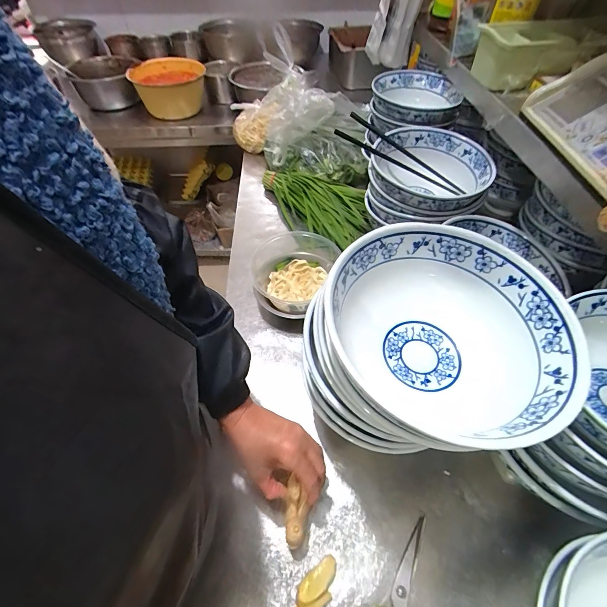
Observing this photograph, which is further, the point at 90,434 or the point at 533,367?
the point at 533,367

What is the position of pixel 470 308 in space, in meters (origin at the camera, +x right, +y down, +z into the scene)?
(0.175, 0.005, 0.342)

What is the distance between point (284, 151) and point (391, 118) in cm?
30.0

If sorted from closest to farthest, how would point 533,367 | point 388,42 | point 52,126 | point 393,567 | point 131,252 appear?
point 52,126 → point 131,252 → point 533,367 → point 393,567 → point 388,42

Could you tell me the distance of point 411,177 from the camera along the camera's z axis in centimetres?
60.8

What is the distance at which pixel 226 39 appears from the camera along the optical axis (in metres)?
1.513

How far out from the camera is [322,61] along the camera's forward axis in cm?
199.7

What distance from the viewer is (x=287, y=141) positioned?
87.4 centimetres

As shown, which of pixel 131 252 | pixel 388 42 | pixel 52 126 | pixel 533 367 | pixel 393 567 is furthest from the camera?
pixel 388 42

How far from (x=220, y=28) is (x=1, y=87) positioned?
1.839 meters

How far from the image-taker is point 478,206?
1.781 ft

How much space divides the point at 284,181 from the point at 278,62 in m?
0.526

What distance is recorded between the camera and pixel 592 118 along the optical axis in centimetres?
35.8

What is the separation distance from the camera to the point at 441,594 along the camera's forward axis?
369 mm

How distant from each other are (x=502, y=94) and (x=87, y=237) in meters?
0.608

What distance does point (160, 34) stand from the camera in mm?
1615

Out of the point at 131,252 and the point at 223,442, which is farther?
the point at 223,442

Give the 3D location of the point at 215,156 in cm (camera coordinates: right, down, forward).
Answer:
(-47.3, -78.9, 175.6)

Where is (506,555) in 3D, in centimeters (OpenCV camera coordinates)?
(24.1, 29.9, 38.9)

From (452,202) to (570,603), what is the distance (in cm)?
49.4

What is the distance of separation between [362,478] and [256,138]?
3.173 ft

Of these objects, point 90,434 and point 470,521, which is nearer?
point 90,434

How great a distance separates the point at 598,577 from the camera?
0.314 m
